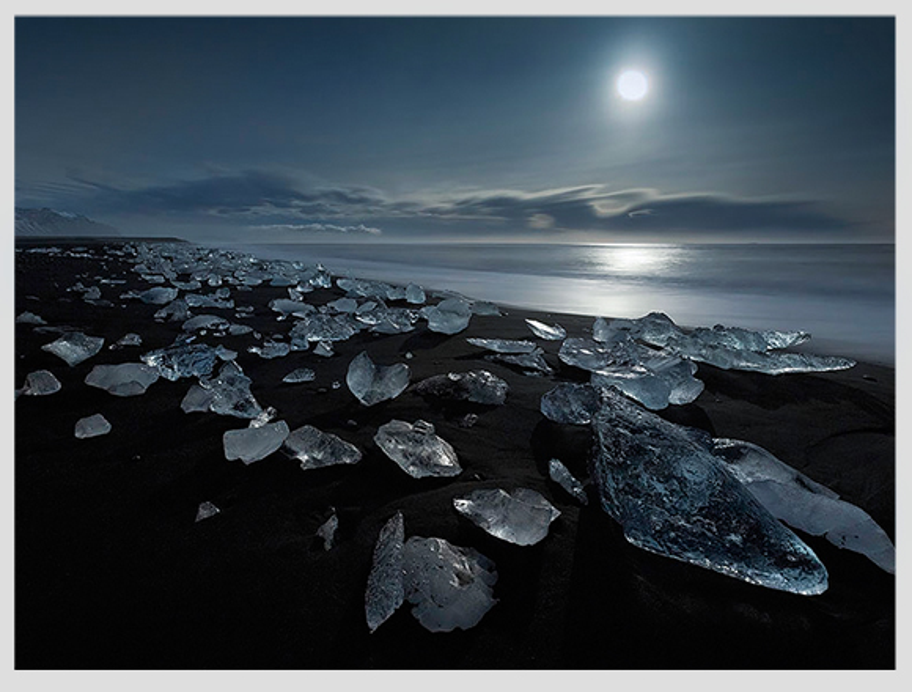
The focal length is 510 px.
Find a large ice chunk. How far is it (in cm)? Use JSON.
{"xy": [691, 504], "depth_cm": 155.8}
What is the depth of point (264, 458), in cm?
188.3
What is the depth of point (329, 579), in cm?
137.1
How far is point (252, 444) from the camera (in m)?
1.878
